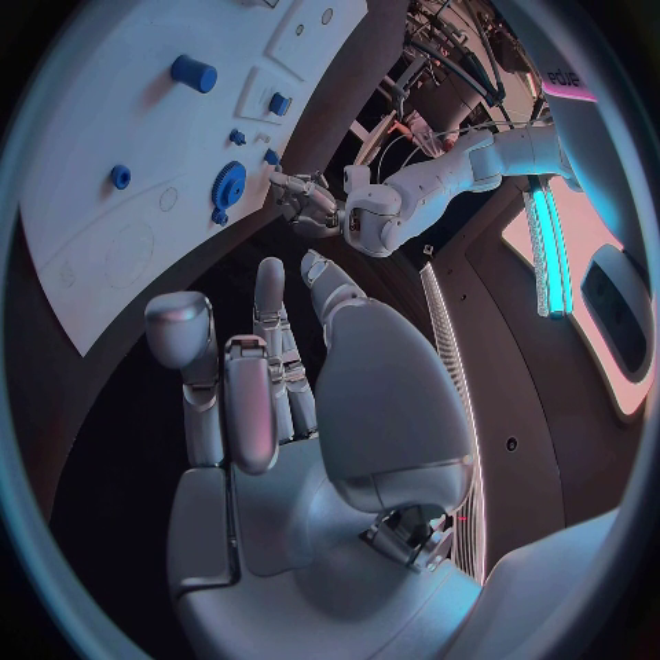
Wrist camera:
I want to know how far the surface at 212,241 is from the camera.
1) 0.2 m
2) 0.1 m
3) 0.3 m
3)
I want to know how far the surface at 235,184 is from the camera. A rough figure will do.
0.2 m.
I want to know how far the surface at 461,246 is from the camera.
1) 1.1 m
2) 2.2 m
2)
I want to know how far the surface at 426,249 is from the camera.
1) 4.8 m
2) 2.6 m
2)
I want to know how far the surface at 462,378 is from the camera.
1) 1.3 m
2) 4.1 m
3) 2.3 m
1)
I want to know how far the surface at 260,140 is from the camera.
1) 0.1 m
2) 0.2 m
3) 0.4 m
2)
How far is the surface at 470,253 from me, looking through this camera?
1) 3.2 m
2) 2.0 m
2)
